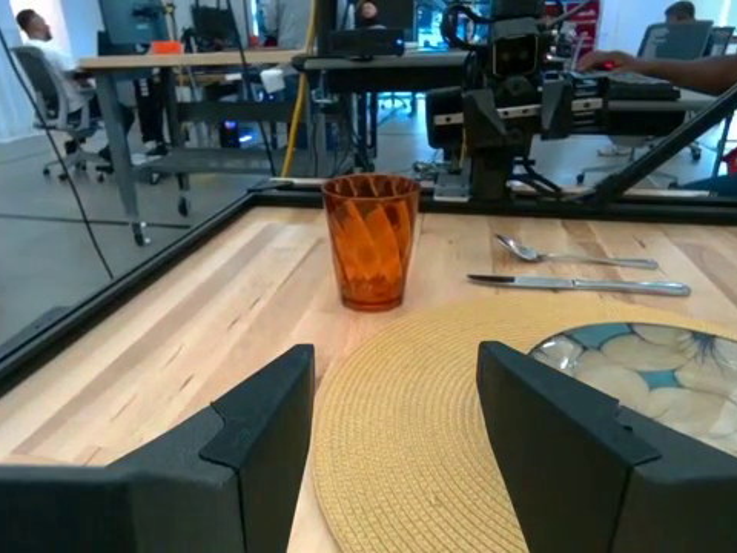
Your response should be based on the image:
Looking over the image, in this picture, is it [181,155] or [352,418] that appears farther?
[181,155]

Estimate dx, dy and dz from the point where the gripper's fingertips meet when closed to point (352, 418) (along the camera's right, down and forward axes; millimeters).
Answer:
(-18, 75, 223)

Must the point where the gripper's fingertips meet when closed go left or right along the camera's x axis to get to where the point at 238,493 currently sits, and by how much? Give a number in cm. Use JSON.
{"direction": "left", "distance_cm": 2.2}

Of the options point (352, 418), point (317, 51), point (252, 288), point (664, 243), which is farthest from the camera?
point (317, 51)

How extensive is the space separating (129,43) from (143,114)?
52.5 centimetres

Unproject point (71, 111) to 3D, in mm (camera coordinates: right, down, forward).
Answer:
(-2304, -1279, 3765)

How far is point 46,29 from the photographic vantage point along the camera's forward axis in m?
4.011

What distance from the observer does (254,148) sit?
3.508 metres

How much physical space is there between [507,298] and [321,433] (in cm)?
24.9

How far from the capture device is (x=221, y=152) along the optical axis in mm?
3453

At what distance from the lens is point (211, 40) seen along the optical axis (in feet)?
11.001

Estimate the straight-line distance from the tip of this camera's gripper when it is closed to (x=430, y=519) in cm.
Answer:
18.6

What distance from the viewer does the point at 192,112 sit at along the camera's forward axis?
10.647ft

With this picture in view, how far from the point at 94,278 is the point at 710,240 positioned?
2.616 metres

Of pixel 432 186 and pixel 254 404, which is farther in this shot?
pixel 432 186

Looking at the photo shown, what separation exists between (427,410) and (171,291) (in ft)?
1.026

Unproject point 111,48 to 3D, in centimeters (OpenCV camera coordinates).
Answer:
(-195.9, -173.5, 370.9)

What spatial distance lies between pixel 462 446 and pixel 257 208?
22.06 inches

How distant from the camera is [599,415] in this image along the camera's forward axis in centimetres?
7.2

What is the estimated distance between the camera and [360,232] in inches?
17.24

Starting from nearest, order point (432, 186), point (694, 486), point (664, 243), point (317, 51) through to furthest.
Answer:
point (694, 486)
point (664, 243)
point (432, 186)
point (317, 51)

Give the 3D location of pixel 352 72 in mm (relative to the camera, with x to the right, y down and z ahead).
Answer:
(-35, -428, 1047)

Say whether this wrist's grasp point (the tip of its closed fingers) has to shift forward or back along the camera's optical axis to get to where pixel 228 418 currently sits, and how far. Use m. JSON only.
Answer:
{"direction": "back", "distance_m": 0.040}

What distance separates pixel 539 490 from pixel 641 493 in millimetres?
26

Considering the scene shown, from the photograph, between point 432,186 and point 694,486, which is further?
point 432,186

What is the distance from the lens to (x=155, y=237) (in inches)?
120.13

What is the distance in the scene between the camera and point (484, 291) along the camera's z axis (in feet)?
1.657
